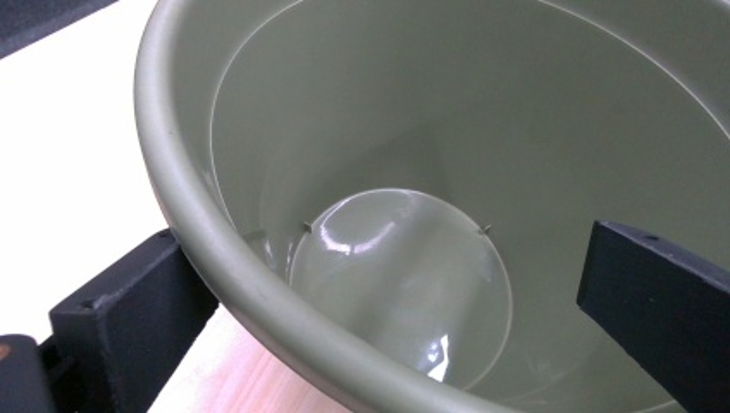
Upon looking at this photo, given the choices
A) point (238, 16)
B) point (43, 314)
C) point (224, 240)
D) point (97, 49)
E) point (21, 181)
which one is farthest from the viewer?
point (97, 49)

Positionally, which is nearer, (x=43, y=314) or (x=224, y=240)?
(x=224, y=240)

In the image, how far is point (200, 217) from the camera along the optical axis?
0.070 metres

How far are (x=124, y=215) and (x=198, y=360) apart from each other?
12.8 centimetres

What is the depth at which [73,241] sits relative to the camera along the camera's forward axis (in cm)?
26.7

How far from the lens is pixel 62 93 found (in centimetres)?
34.0

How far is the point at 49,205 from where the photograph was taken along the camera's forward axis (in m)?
0.279

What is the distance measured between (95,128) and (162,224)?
12.4cm

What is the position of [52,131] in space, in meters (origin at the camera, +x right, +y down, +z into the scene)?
(-0.266, -0.063, 0.316)

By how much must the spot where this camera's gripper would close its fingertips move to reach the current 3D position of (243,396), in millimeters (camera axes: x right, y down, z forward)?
(-84, 110, 114)

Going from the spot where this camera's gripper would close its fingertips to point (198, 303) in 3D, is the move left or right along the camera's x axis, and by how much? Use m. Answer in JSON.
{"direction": "left", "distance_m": 0.046}

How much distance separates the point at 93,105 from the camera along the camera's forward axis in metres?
0.336

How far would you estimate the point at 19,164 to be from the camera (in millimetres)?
296

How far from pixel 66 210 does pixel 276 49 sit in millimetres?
234

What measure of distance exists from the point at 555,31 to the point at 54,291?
338mm

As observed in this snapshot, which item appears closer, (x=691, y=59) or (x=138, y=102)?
(x=138, y=102)

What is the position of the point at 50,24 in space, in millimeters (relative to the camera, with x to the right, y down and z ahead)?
(-1142, -661, 1354)

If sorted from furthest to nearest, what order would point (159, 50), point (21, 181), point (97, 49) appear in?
point (97, 49)
point (21, 181)
point (159, 50)

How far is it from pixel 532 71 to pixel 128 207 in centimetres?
29.3

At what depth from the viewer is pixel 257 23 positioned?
0.471 ft

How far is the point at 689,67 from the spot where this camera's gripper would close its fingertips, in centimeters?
14.8

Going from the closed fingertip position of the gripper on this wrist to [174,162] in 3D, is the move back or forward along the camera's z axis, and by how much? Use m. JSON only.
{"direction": "back", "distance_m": 0.037}

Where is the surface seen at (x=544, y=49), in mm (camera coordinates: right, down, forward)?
(90, -78, 183)

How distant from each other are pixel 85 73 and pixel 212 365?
0.312m

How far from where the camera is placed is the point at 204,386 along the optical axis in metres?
0.227

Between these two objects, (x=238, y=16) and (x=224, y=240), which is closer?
(x=224, y=240)

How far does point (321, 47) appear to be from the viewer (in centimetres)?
17.3
